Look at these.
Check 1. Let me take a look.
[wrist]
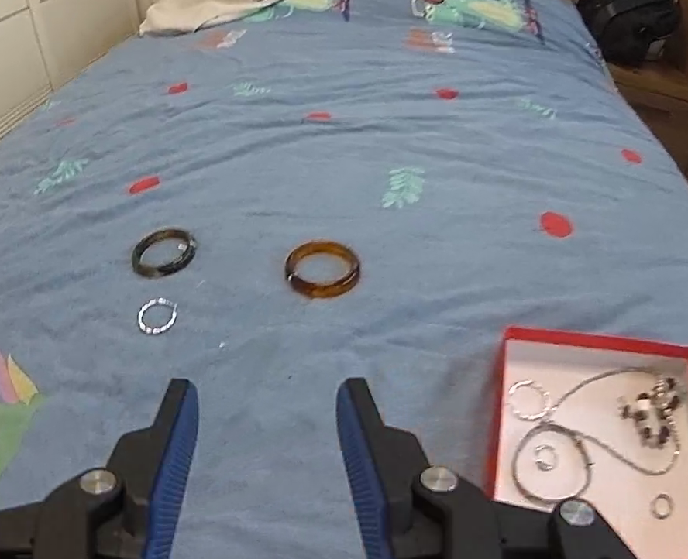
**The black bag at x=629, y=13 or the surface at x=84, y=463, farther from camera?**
black bag at x=629, y=13

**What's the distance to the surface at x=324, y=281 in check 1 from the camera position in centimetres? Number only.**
48

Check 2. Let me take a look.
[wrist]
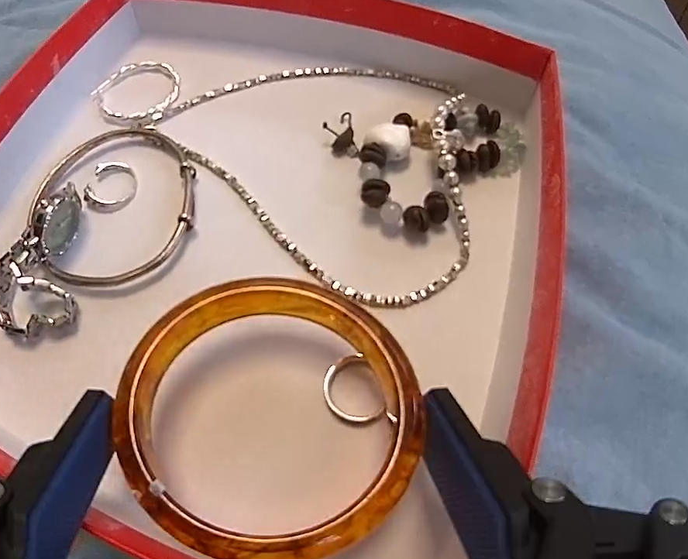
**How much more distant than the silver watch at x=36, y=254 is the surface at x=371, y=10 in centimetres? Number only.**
4

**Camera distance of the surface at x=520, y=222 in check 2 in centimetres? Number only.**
17

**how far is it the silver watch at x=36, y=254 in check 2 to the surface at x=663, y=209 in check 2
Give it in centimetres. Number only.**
26

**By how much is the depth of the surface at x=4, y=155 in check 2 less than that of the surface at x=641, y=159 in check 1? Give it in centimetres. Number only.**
55

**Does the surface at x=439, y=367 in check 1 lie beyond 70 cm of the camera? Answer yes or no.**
No.

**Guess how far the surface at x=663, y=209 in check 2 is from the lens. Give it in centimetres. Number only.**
19

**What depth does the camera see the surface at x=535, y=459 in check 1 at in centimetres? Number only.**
34

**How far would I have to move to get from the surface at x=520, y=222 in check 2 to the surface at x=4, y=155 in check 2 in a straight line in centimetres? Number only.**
20

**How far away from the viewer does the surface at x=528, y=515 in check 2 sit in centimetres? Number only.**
7

